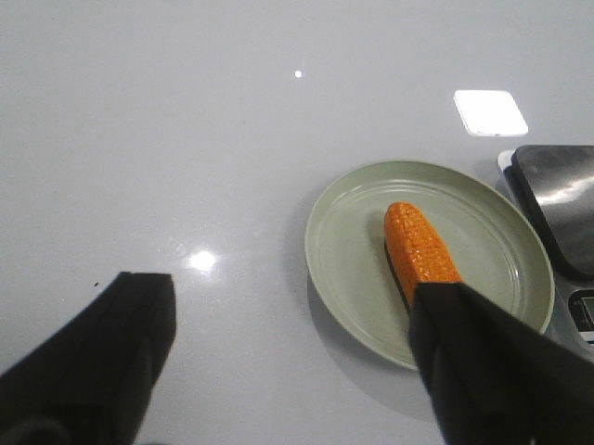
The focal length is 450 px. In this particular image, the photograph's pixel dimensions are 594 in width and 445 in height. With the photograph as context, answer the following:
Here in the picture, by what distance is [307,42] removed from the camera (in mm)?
570

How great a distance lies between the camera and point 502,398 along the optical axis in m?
0.076

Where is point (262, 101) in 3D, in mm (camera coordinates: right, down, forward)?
(-39, -109, 495)

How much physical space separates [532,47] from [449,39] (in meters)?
0.110

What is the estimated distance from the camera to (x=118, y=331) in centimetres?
8.8

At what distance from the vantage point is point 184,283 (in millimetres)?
357

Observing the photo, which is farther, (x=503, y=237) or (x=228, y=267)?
(x=503, y=237)

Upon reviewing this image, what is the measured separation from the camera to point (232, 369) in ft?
1.052

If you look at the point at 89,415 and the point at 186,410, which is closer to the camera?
the point at 89,415

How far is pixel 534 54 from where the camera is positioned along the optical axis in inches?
23.46

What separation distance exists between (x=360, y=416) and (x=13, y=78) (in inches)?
18.60

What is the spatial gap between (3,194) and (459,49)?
0.534m

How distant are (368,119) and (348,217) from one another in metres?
0.144

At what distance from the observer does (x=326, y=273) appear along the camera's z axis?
1.169 ft

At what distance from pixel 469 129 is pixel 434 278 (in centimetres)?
23.1

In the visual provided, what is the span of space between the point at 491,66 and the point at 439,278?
1.175 feet

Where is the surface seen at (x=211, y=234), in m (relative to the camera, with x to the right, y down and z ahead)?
(-0.074, 0.027, 0.386)

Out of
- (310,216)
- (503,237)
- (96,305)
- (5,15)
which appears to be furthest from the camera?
(5,15)

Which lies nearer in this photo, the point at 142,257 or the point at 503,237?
the point at 142,257

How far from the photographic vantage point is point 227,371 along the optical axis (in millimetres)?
319

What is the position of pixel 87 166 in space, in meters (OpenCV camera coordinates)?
(-0.193, -0.033, 0.420)

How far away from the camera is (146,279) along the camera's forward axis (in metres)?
0.105

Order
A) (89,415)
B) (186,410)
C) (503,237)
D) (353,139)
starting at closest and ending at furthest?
1. (89,415)
2. (186,410)
3. (503,237)
4. (353,139)
